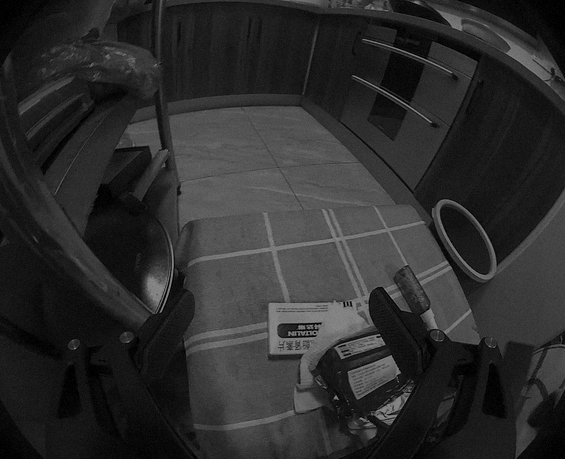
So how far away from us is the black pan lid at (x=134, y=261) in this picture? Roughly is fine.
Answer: about 29 centimetres
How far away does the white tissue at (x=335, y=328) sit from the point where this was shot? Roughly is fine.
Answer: about 26 centimetres
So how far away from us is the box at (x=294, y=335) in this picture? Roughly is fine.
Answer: about 25 centimetres
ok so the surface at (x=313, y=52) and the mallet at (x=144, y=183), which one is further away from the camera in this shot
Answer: the surface at (x=313, y=52)
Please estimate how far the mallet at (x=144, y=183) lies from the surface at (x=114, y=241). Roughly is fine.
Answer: about 18 centimetres
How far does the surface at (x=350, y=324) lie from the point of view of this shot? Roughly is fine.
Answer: about 26 centimetres
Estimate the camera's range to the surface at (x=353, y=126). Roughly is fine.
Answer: about 98 centimetres
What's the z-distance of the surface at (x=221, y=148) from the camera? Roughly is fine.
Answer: about 92 centimetres
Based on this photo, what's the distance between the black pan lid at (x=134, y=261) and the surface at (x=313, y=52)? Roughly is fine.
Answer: about 150 centimetres
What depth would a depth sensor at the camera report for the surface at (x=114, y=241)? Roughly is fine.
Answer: about 30 centimetres
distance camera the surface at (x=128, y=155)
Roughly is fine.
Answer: about 43 centimetres
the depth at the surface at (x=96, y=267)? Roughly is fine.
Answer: about 11 centimetres
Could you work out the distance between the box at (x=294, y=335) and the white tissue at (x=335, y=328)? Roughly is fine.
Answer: about 6 centimetres
